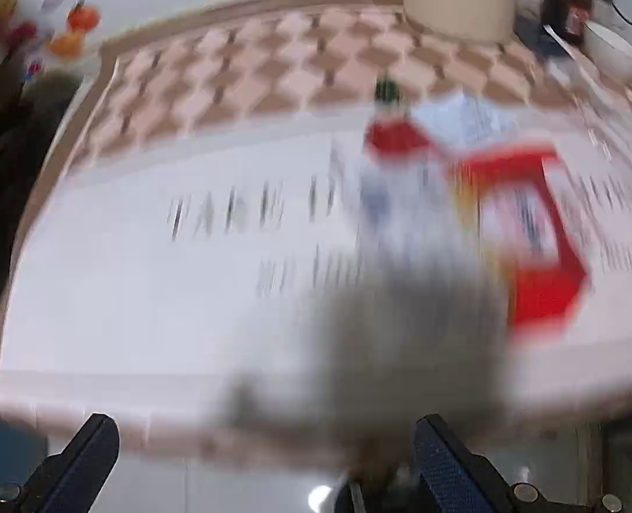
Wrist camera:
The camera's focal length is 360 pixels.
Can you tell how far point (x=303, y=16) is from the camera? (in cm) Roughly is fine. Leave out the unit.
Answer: 45
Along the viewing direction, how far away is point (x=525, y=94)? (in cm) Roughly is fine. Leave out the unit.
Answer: 32
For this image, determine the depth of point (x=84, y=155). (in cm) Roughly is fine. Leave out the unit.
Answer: 35
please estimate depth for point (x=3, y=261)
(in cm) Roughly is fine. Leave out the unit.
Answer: 28
